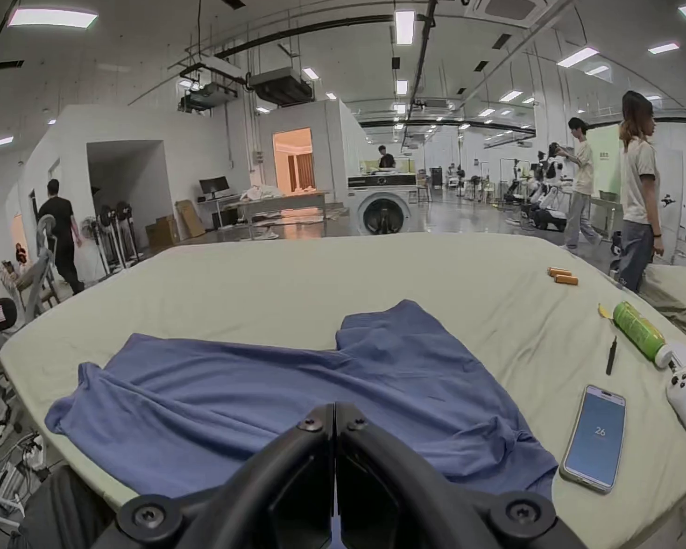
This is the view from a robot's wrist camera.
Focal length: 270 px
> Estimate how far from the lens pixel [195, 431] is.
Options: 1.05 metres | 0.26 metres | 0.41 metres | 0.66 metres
0.26 metres
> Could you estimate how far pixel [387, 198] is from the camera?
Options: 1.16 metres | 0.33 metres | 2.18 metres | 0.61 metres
2.18 metres
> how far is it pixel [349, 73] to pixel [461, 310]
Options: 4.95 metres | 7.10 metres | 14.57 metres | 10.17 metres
10.17 metres
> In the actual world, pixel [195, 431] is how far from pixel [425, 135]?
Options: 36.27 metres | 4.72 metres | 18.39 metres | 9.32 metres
9.32 metres
